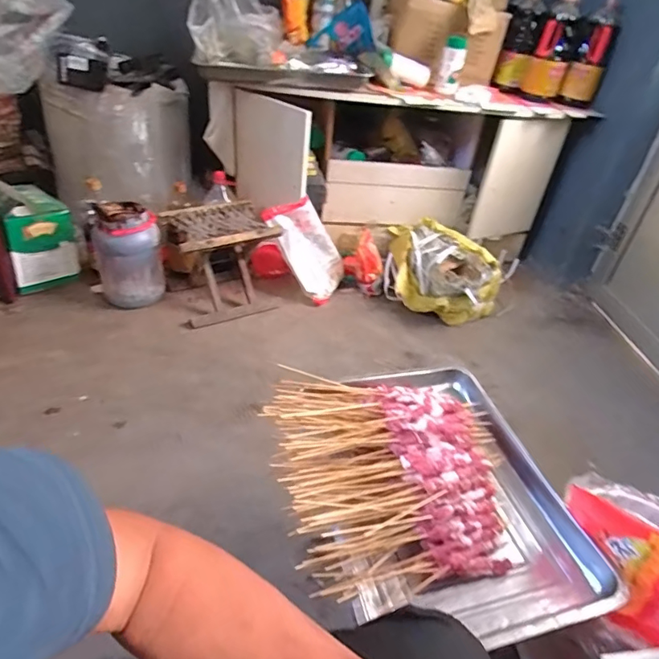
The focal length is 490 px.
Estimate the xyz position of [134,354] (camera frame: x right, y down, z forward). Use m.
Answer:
(-0.494, 0.062, 1.230)

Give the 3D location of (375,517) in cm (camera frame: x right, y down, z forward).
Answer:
(5.8, 23.7, 61.2)

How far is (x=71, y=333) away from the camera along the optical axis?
127.0 cm

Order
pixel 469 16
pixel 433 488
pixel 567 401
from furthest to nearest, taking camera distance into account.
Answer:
pixel 469 16 > pixel 567 401 > pixel 433 488

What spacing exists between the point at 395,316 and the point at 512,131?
642mm

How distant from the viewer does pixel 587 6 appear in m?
1.393

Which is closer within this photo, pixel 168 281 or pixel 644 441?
pixel 644 441

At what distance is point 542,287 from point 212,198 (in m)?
1.168

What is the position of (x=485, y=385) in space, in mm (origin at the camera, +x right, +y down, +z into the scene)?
(421, 151, 1309)

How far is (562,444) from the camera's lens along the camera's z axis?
3.994ft

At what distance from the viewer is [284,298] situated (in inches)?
57.69

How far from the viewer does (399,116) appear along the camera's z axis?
1524 mm

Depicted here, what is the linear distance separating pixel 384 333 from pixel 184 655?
1.177m

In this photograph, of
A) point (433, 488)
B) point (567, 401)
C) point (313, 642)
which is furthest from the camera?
point (567, 401)

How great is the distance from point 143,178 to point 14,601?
1.401 metres

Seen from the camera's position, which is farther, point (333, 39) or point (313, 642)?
point (333, 39)

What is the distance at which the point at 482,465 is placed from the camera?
25.91 inches

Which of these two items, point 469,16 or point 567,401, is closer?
point 567,401

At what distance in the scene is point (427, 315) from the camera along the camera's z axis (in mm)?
1485

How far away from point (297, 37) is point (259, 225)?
0.627 meters

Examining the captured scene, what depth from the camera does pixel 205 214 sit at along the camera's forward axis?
1.337 metres

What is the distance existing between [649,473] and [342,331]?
84.5 cm

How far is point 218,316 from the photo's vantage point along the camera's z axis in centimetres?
134.2
